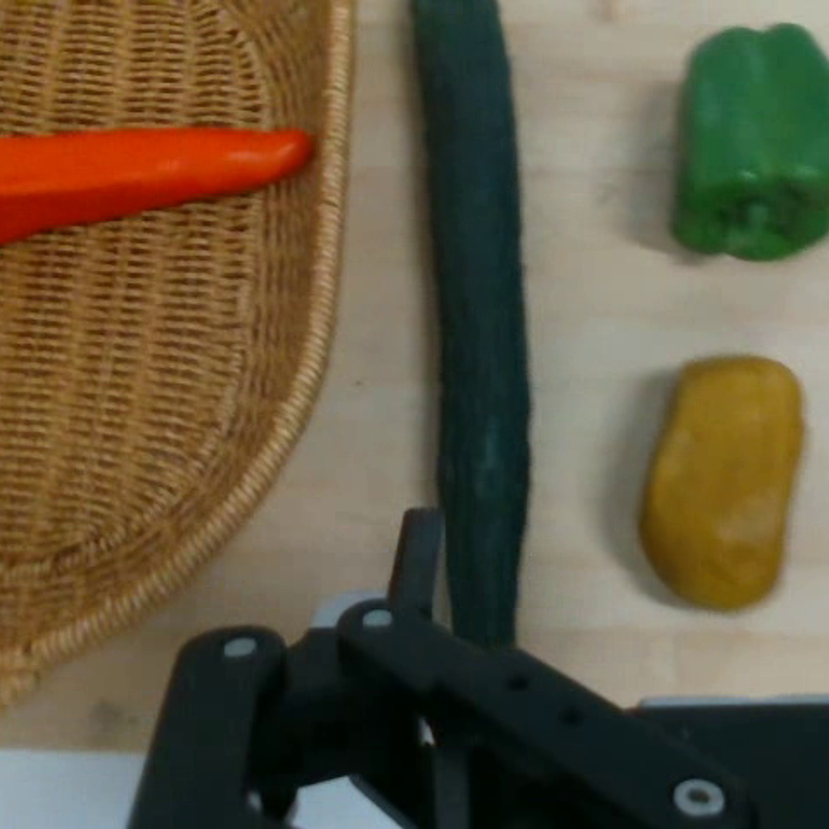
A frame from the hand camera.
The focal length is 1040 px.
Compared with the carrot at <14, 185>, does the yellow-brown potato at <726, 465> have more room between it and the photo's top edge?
yes
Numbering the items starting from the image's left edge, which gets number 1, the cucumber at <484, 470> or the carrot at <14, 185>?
the carrot
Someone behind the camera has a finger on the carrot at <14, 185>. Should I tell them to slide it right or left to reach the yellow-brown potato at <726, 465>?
right
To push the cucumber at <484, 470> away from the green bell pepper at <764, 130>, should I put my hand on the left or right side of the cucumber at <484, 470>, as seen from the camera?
right
